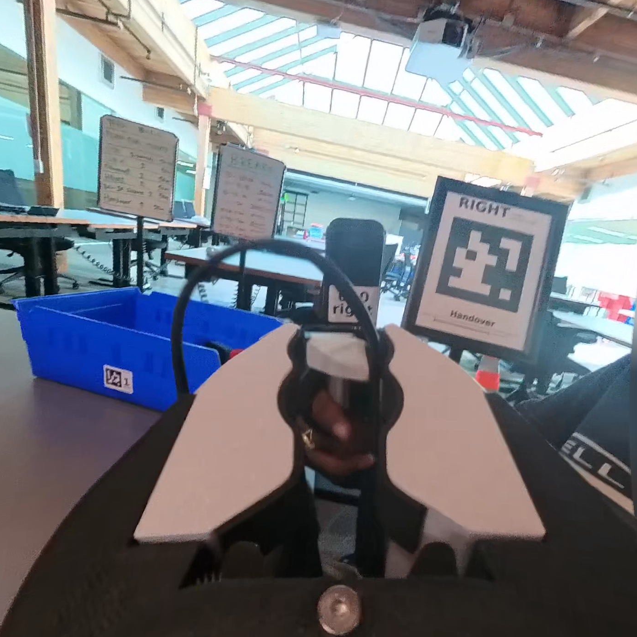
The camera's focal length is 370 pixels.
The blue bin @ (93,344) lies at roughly forty-seven centimetres from the camera.
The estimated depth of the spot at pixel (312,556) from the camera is twenty-eight centimetres.
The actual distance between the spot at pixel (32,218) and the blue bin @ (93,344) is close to two hundred fifty-four centimetres.
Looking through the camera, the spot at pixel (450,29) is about three hundred eighteen centimetres away.
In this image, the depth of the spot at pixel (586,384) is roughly thirty-three centimetres.
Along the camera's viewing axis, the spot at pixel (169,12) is five hundred twenty-two centimetres out.
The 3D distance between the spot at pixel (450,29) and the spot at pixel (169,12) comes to three hundred eighty-three centimetres.
